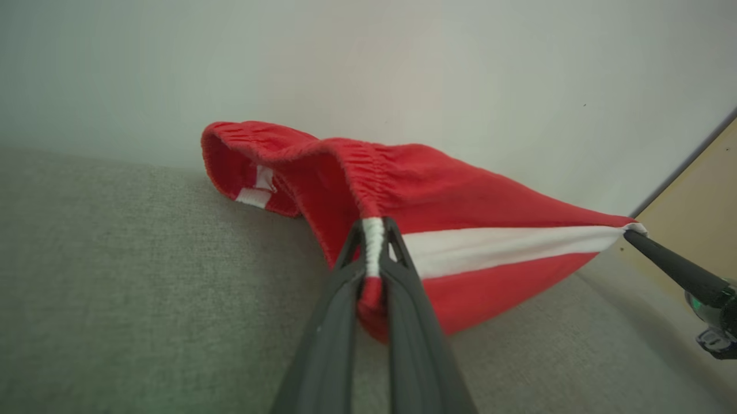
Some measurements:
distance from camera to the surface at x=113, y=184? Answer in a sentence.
The camera's distance to the surface at x=113, y=184 comes out to 12.4 cm.
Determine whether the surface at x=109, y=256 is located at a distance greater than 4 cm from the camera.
yes
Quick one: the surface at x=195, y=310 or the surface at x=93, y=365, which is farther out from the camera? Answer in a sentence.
As for the surface at x=93, y=365 and the surface at x=195, y=310, the farther away is the surface at x=195, y=310.
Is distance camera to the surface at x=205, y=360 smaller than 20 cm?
yes
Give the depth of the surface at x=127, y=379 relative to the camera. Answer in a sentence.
The surface at x=127, y=379 lies at roughly 6.8 cm from the camera.
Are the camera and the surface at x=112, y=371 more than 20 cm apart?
no
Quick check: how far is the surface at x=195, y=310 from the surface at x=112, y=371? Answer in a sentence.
Going straight from the surface at x=195, y=310 to the surface at x=112, y=371 covers 2.6 cm.
